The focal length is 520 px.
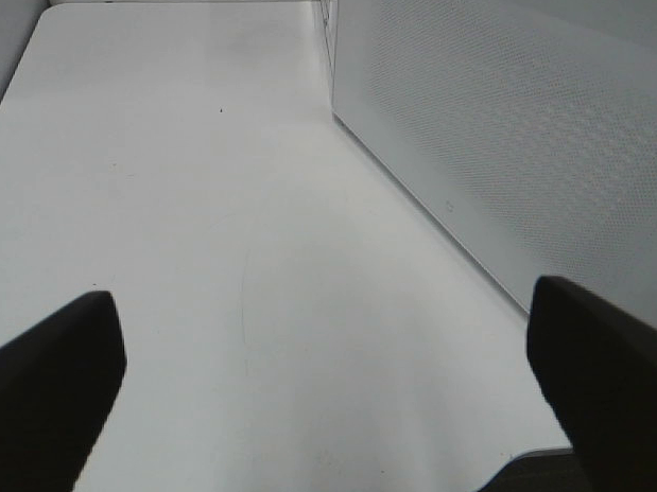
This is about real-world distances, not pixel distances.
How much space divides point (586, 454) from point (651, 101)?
0.215 m

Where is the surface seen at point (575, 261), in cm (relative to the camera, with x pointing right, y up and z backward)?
(15.8, -1.0, -33.9)

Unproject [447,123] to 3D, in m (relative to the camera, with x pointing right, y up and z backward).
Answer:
(0.090, 0.093, -0.395)

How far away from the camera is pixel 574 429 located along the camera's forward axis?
108mm

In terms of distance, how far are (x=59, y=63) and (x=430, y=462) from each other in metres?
0.574

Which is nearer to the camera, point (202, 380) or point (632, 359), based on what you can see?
point (632, 359)

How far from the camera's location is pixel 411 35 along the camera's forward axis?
393 millimetres

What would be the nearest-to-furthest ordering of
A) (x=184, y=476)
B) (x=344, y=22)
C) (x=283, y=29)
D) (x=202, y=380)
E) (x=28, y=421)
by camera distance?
(x=28, y=421) < (x=184, y=476) < (x=202, y=380) < (x=344, y=22) < (x=283, y=29)

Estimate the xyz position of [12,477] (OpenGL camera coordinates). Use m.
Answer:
(-0.049, -0.036, -0.083)

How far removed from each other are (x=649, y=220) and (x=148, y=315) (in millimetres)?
343

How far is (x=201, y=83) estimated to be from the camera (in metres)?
0.590

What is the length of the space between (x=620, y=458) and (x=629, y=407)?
1.0 cm

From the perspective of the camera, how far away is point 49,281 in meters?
0.426

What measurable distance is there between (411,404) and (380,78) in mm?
269

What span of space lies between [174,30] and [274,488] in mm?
551

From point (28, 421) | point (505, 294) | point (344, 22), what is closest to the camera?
point (28, 421)

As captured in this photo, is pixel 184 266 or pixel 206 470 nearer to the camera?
pixel 206 470

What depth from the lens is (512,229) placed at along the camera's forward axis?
0.380 metres

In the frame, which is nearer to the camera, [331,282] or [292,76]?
[331,282]

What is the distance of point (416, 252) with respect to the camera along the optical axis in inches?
17.91

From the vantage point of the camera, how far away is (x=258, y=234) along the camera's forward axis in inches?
18.15

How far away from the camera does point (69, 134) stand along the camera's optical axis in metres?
0.531

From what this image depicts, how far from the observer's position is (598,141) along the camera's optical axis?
0.290m
